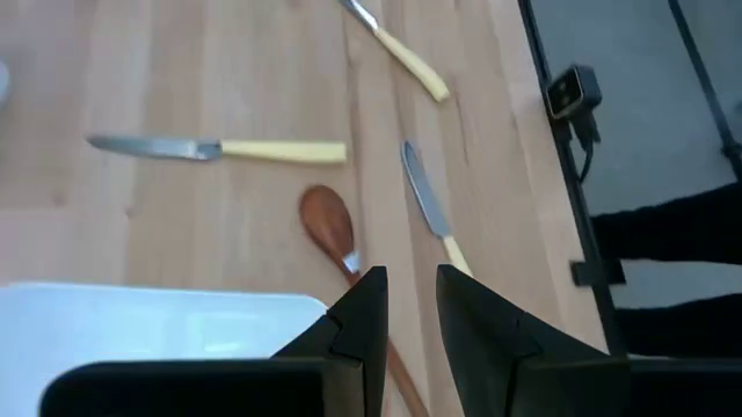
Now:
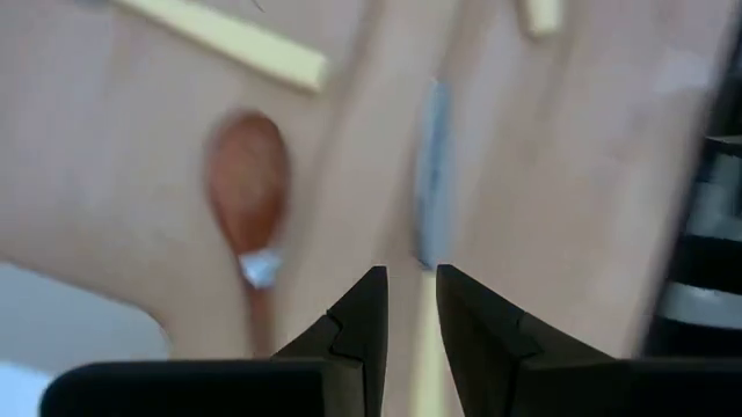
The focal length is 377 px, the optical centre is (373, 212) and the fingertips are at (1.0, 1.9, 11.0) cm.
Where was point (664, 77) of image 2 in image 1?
[516, 97]
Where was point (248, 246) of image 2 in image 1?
[342, 252]
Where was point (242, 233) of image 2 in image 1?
[337, 246]
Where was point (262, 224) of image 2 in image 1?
[347, 239]
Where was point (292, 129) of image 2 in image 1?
[338, 186]
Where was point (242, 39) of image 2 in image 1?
[298, 149]
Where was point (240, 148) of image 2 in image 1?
[316, 203]
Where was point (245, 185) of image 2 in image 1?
[328, 219]
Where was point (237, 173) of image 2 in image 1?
[318, 217]
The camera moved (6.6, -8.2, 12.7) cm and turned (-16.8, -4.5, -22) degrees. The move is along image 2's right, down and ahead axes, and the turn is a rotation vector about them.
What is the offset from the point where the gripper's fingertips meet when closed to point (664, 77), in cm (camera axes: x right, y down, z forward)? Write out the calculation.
Match in image 1: (516, 97)
Lens distortion: small
Corrected for the turn = (516, 97) rotated by (16.8, 4.5, 22) degrees = (633, 39)
Shift in y = 39 − 77 = -38 px
Pixels from centre = 39 − 212 = -173 px
Depth = (focal length × move down − pixels from centre × move ahead) ÷ shift = (377 × (-8.2) − (-173) × 12.7) ÷ (-38) = (-3091.4 − (-2197.1)) ÷ (-38) = -894.3 ÷ (-38) = 23.5 cm
Right of the camera ≈ 18.4 cm
Down from the camera ≈ -8.5 cm
From the fingertips = (right, down, depth) − fingertips = (18.4, -8.5, 23.5) − (1.0, 1.9, 11.0) = (17.4, -10.4, 12.5) cm
Would the fingertips close on that exact spot? no
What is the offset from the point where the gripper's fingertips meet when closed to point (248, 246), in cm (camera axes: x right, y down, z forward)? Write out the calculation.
Match in image 1: (342, 252)
Lens distortion: small
Corrected for the turn = (342, 252) rotated by (16.8, 4.5, 22) degrees = (379, 134)
Shift in x = 379 − 248 = 131 px
Pixels from centre = 379 − 373 = 6 px
Depth = (focal length × move right − pixels from centre × move ahead) ÷ shift = (377 × 6.6 − 6 × 12.7) ÷ 131 = (2488.2 − 76.2) ÷ 131 = 2412 ÷ 131 = 18.4 cm
Right of the camera = (x − centre x) × depth ÷ focal length = (248 − 373) × 18.4 ÷ 377 = -6.1 cm
Down from the camera = (y − centre y) × depth ÷ focal length = (246 − 212) × 18.4 ÷ 377 = 1.7 cm
From the fingertips = (right, down, depth) − fingertips = (-6.1, 1.7, 18.4) − (1.0, 1.9, 11.0) = (-7.1, -0.2, 7.4) cm
Would the fingertips close on that exact spot? no
